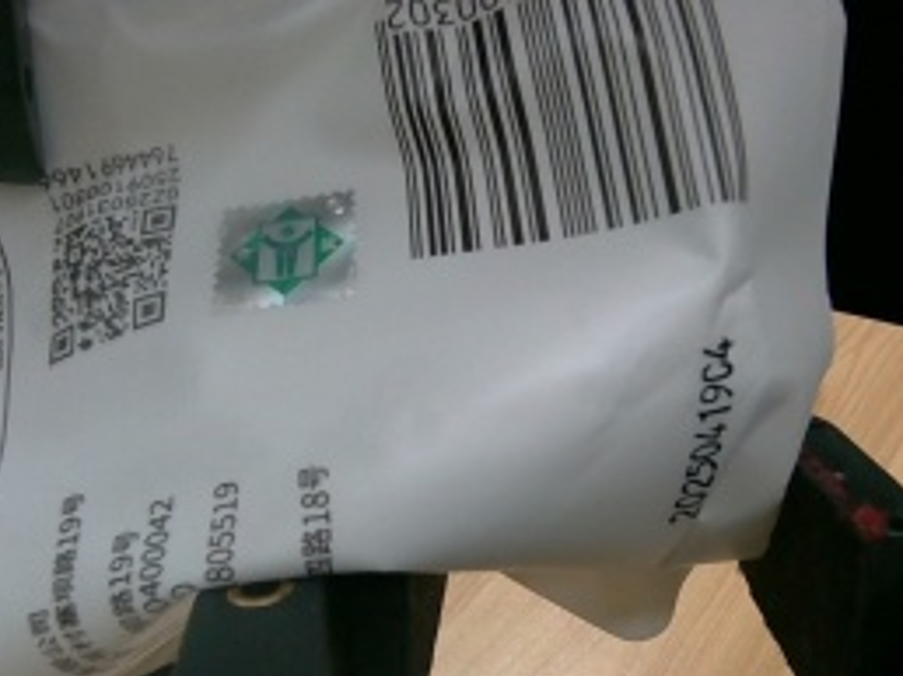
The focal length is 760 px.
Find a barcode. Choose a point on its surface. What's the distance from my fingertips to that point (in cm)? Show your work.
Where the fingertips would meet: pixel (587, 471), depth: about 11.4 cm
Barcode: pixel (561, 99), depth: about 6.2 cm
Ahead = object depth - fingertip depth = 6.2 - 11.4 = -5.2 cm
Right of the fingertips: about -0.6 cm
Down from the fingertips: about -3.4 cm
Straight-line distance = sqrt(ahead^2 + right^2 + down^2) = sqrt((-5.2)^2 + (-0.6)^2 + (-3.4)^2) = 6.2 cm
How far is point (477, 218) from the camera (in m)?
0.063
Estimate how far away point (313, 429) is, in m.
0.062
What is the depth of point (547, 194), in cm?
6.2
